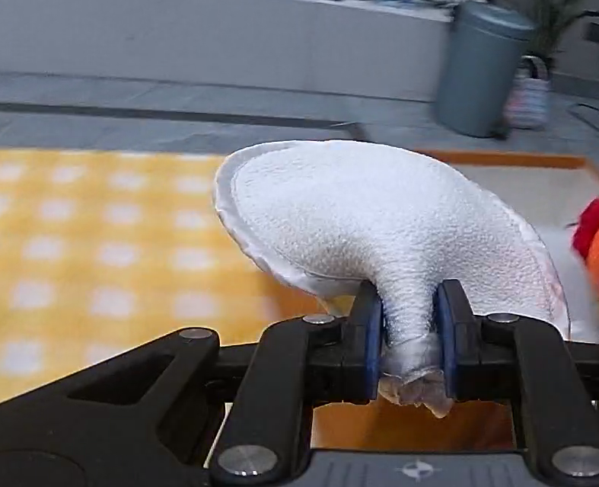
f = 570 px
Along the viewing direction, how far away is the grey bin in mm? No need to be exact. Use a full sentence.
The z-distance from the camera to the grey bin is 1606 mm.
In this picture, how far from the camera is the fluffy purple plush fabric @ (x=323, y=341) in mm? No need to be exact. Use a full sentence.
I can't find the fluffy purple plush fabric in this picture.
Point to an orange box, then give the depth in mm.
(x=514, y=156), 455 mm
